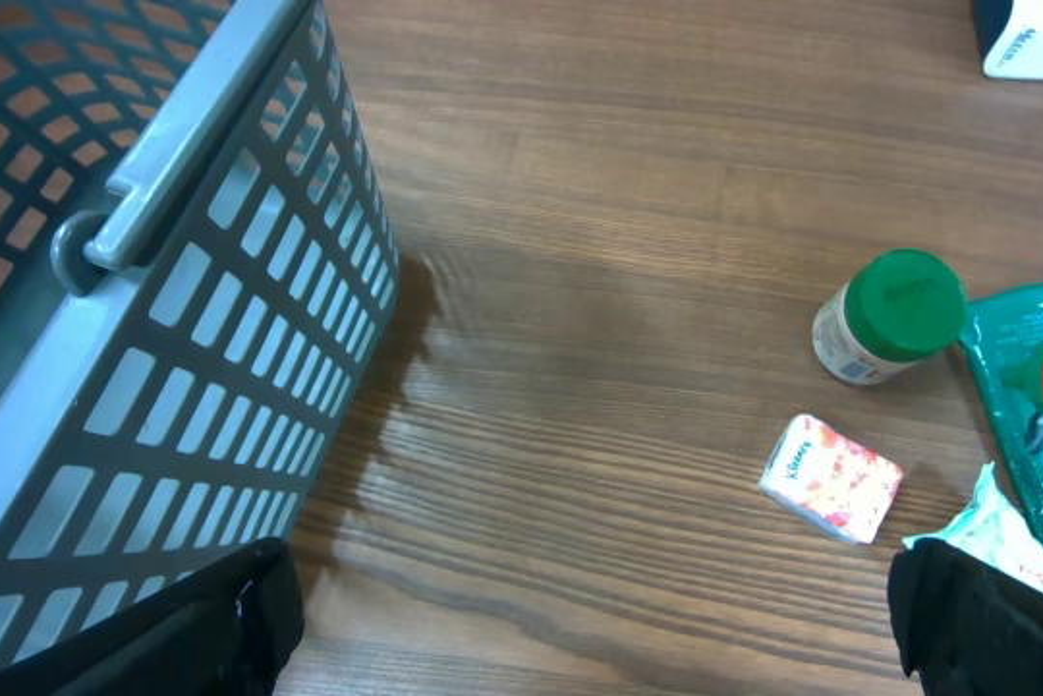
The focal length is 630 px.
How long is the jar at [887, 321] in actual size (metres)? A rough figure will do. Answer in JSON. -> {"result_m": 0.10}
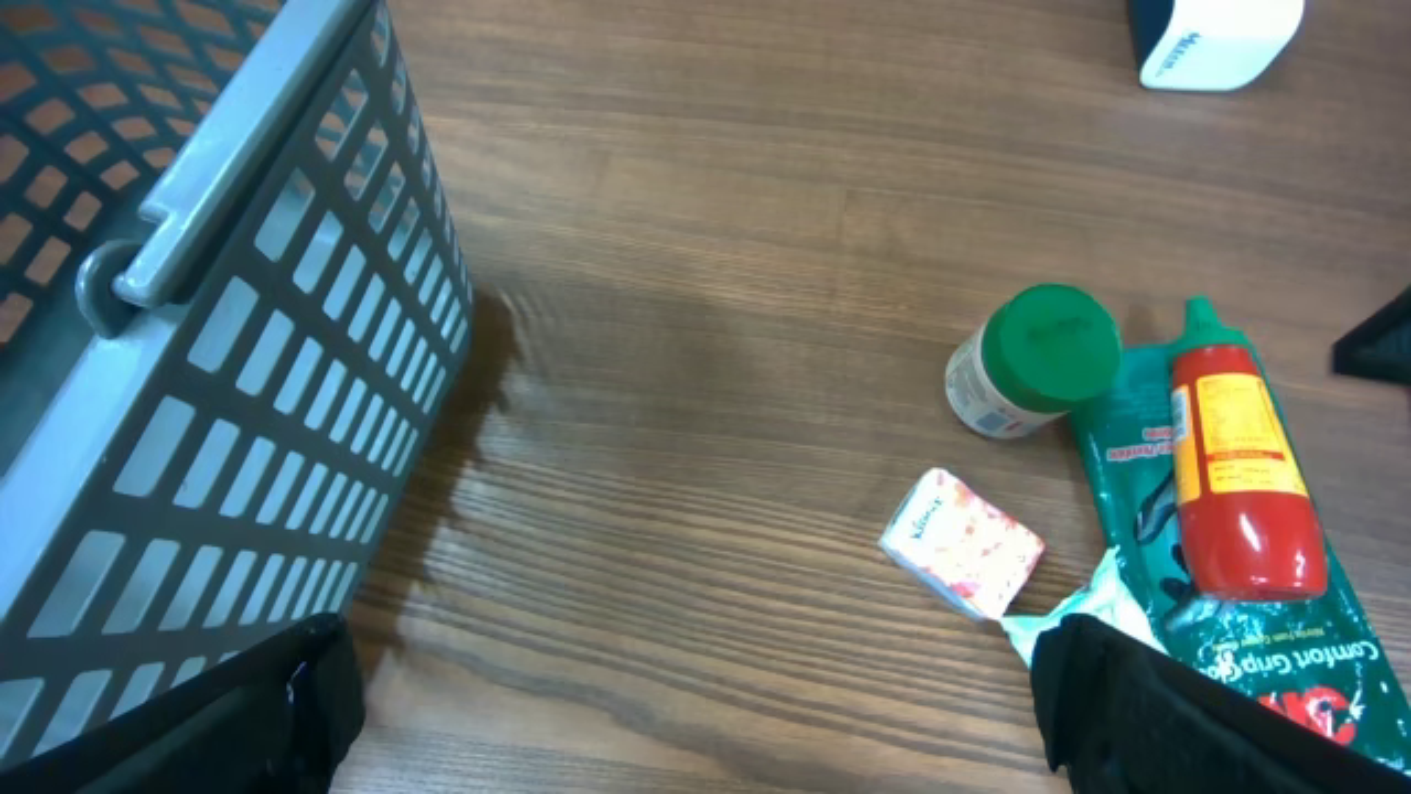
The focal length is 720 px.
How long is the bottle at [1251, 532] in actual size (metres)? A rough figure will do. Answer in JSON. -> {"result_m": 0.17}
